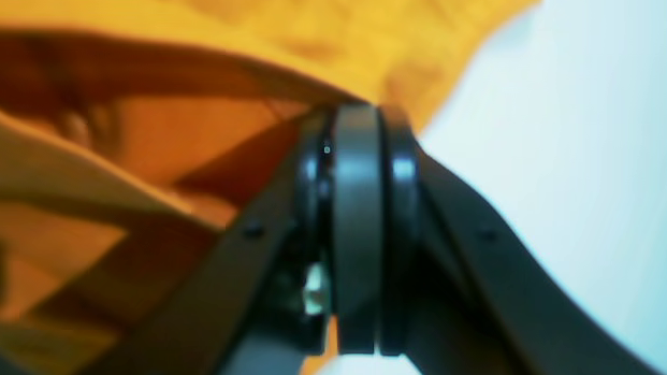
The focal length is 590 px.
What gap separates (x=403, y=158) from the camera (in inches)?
3.72

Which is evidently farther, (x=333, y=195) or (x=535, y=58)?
(x=535, y=58)

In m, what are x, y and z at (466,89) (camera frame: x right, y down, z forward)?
(0.063, -0.046, 0.275)

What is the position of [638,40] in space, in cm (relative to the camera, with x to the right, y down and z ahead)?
(21.3, -10.3, 39.6)

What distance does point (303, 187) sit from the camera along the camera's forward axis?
9.5 centimetres

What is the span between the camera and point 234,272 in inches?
3.02

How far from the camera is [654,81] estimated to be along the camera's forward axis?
16.65 inches

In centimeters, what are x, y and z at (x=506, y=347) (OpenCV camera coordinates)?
(1.9, 1.8, 6.4)

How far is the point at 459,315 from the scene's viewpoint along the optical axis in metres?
0.078

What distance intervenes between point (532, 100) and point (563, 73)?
36mm

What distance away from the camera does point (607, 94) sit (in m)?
0.374

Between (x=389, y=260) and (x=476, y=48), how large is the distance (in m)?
0.202

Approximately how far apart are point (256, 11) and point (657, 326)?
435 mm

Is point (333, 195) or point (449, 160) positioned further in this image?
point (449, 160)

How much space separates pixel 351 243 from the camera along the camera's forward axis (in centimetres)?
9.4

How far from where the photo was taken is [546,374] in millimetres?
58

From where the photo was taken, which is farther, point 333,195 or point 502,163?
point 502,163

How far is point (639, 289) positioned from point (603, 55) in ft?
0.626

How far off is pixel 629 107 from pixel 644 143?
0.040 meters

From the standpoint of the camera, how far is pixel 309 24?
0.693 feet

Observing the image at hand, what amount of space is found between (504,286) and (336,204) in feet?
0.101
